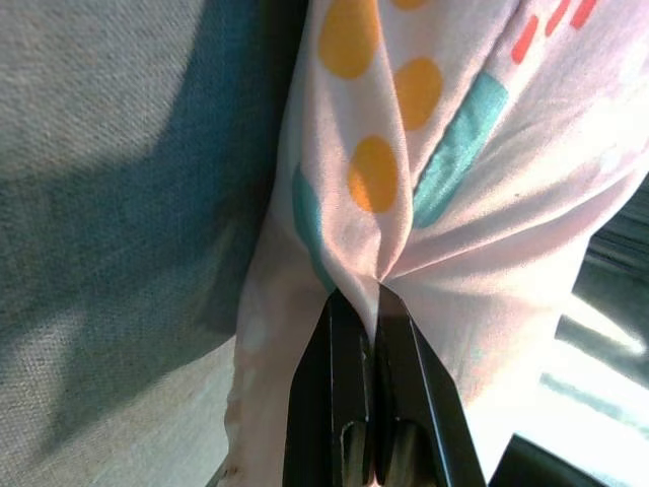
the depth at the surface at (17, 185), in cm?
About 6.3 centimetres from the camera.
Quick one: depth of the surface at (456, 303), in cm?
Depth: 11.9 centimetres.
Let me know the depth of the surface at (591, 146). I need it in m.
0.116 metres.
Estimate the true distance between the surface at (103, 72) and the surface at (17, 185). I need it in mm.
Roughly 22 millimetres.
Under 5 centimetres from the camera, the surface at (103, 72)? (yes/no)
no
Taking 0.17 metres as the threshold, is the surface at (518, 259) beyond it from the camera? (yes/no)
no
